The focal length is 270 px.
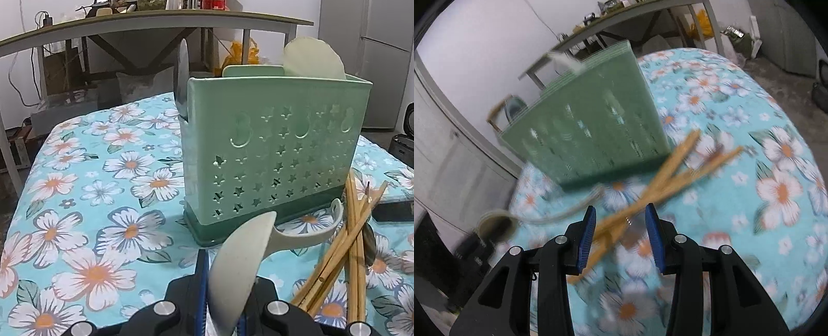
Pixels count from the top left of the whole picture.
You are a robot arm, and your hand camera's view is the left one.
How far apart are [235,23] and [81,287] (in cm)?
83.4

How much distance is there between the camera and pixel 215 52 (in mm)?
1813

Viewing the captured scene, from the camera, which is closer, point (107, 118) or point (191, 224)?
point (191, 224)

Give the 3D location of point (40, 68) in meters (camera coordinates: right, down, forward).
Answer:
(-0.882, -0.544, 1.149)

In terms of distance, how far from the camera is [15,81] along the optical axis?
144.3cm

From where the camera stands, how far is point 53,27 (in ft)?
2.095

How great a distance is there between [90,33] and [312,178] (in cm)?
78.4

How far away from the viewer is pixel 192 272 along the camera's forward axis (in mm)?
195

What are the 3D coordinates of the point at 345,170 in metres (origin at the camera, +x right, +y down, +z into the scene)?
(0.148, 0.000, 0.262)

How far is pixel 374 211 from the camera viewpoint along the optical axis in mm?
173

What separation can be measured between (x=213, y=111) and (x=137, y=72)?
1621 mm

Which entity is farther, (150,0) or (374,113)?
(374,113)

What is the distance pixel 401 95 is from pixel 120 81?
2.132m

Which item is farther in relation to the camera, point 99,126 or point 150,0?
point 150,0

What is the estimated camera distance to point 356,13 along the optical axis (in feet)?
4.866

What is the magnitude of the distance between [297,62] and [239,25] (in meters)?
0.660

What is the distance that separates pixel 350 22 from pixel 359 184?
6.237ft

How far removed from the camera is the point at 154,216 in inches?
9.93

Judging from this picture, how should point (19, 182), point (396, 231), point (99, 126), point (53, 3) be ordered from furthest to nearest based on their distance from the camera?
point (53, 3), point (19, 182), point (99, 126), point (396, 231)

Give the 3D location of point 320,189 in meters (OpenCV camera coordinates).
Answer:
(0.116, 0.021, 0.257)

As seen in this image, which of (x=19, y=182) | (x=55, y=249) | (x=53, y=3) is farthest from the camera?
(x=53, y=3)

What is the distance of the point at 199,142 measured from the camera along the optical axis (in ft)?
0.604

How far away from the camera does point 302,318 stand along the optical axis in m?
0.065
